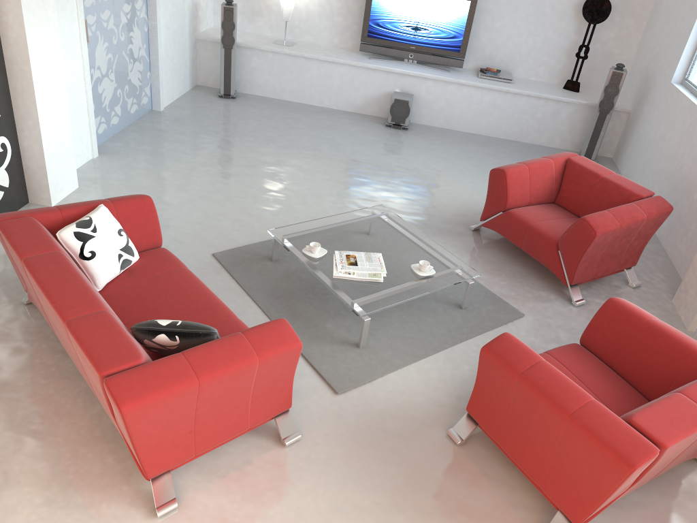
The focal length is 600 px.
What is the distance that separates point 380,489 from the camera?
3023mm

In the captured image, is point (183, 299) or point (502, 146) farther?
point (502, 146)

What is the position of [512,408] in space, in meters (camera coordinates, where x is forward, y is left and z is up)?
(3.04, -0.82, -0.74)

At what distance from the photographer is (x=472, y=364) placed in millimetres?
3928

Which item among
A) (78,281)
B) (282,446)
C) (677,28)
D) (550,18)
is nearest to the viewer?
(78,281)

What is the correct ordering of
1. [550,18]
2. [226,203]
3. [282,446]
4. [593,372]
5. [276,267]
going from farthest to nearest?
[550,18], [226,203], [276,267], [593,372], [282,446]

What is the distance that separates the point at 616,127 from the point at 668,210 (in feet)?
10.3

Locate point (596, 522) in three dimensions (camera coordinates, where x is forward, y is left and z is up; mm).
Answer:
(3021, -1242, -1306)

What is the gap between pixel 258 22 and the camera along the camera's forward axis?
8.12 meters

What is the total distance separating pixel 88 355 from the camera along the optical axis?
99.6 inches

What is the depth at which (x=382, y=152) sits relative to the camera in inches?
270

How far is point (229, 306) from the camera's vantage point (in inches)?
162

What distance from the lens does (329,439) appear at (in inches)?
128

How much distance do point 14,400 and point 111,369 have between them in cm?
112

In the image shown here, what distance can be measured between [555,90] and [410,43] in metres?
1.93

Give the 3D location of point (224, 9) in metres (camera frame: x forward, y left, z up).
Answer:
(7.19, 1.48, 2.99)

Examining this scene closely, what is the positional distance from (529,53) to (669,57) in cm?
179

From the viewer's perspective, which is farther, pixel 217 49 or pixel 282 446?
pixel 217 49

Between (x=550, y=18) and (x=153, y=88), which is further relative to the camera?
(x=550, y=18)

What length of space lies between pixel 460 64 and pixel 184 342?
6.14m

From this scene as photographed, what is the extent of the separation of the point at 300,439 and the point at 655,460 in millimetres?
1703

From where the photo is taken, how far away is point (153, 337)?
2776 mm

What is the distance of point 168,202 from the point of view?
17.2 feet
